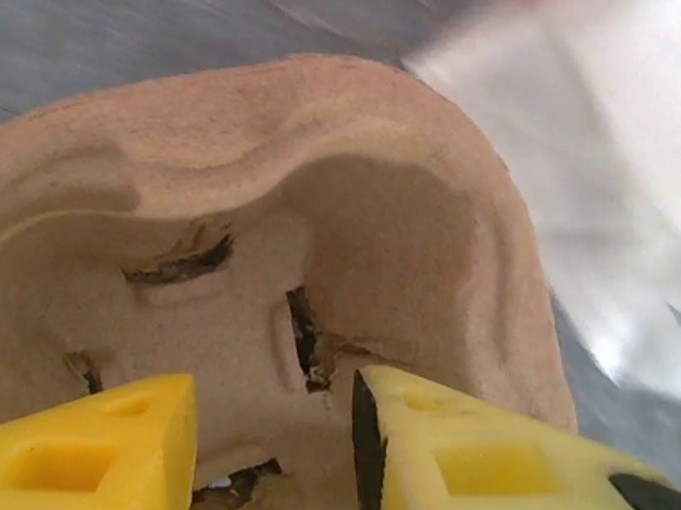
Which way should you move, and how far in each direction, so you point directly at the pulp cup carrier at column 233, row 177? left: 0.5 cm, up: 2.7 cm
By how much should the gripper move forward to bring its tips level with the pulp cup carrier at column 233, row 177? approx. 1.8 cm
